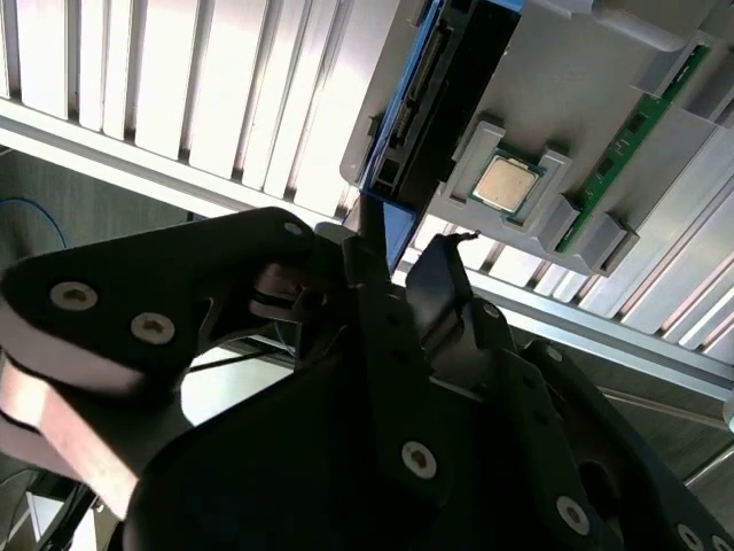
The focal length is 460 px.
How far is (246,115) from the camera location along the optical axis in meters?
0.304

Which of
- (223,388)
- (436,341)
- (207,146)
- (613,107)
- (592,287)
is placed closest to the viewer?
(436,341)

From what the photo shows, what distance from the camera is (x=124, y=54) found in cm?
28.9

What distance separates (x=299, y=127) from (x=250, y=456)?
0.895ft

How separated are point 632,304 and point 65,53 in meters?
0.443

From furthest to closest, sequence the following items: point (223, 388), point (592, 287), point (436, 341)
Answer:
1. point (223, 388)
2. point (592, 287)
3. point (436, 341)

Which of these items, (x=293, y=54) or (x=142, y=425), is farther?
(x=293, y=54)

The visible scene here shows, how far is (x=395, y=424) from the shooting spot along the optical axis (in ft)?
0.225

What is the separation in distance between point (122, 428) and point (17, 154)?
4.992ft

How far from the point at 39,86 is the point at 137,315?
0.327 metres

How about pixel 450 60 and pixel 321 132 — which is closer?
pixel 450 60

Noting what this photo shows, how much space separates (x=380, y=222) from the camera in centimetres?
13.8

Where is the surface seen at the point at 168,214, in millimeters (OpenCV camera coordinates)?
(-563, -168, 1288)

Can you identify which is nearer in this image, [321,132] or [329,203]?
[321,132]

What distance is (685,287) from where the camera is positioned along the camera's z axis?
13.42 inches

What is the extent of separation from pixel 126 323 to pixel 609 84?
0.294m

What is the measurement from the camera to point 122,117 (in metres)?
0.311

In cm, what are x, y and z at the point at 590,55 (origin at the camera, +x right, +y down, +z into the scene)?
(13.0, -12.6, 26.0)

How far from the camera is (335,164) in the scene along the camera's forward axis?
0.315 metres

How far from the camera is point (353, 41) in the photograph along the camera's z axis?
0.273m

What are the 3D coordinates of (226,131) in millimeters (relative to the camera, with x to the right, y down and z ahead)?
(-95, -97, 310)

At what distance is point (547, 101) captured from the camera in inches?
10.81

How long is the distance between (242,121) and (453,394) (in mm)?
269
